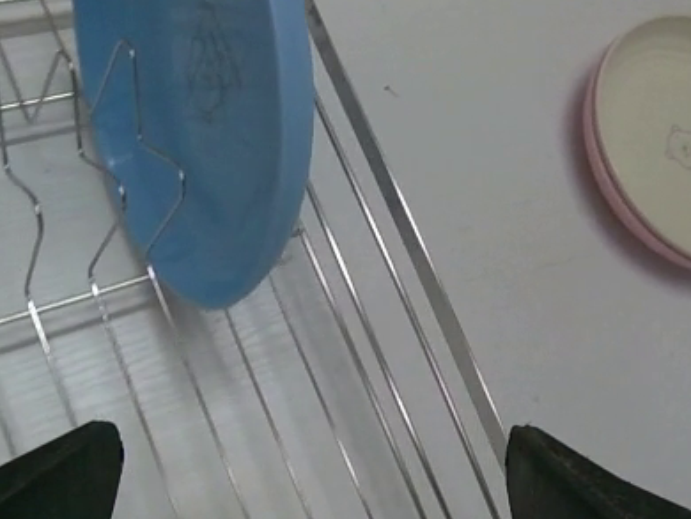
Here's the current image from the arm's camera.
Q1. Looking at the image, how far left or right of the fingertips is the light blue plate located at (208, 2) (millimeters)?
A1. left 45

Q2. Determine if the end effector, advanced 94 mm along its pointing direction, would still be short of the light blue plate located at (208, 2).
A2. Yes

